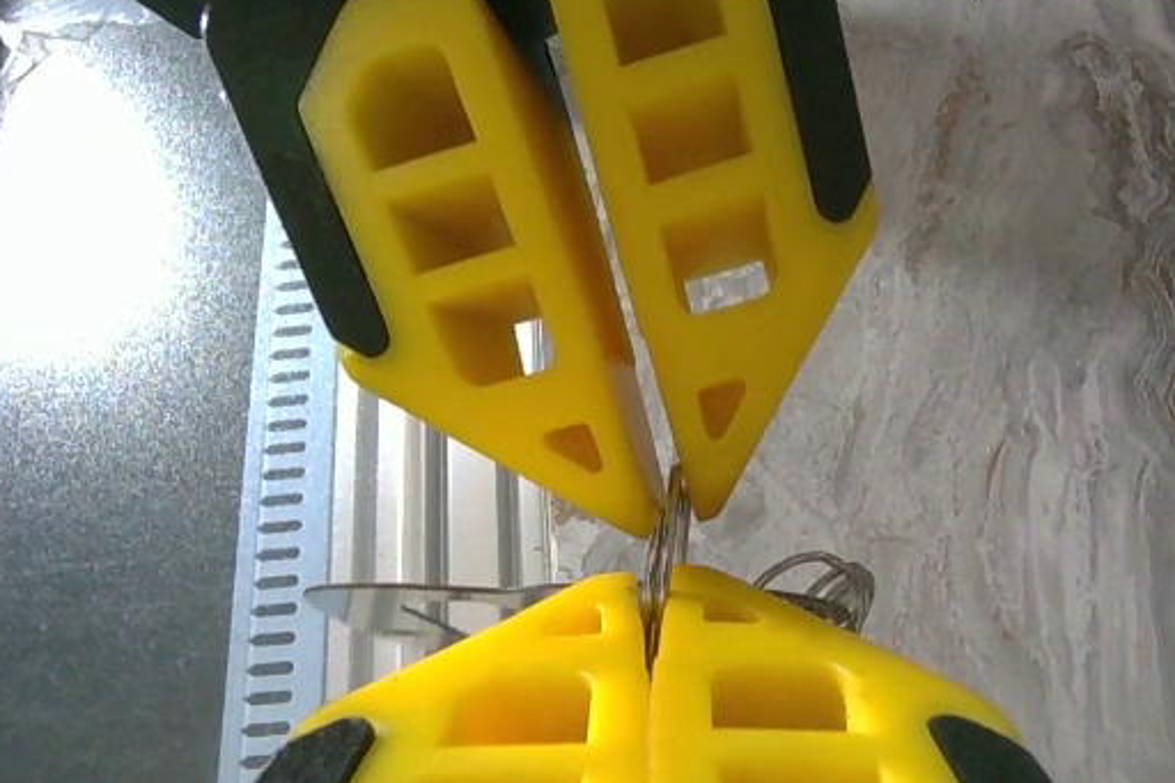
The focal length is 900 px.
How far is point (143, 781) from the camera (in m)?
0.337
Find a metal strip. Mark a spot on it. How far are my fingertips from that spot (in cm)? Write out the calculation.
Where the fingertips would meet: pixel (648, 618), depth: about 9.3 cm
Metal strip: pixel (276, 639), depth: about 35.4 cm
Forward = object depth - fingertip depth = 35.4 - 9.3 = 26.1 cm
Right of the fingertips: about -14.5 cm
Down from the fingertips: about 10.8 cm
Total distance = sqrt(forward^2 + right^2 + down^2) = sqrt(26.1^2 + (-14.5)^2 + 10.8^2) = 31.8 cm
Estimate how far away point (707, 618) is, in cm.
8.1
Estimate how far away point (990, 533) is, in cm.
34.8
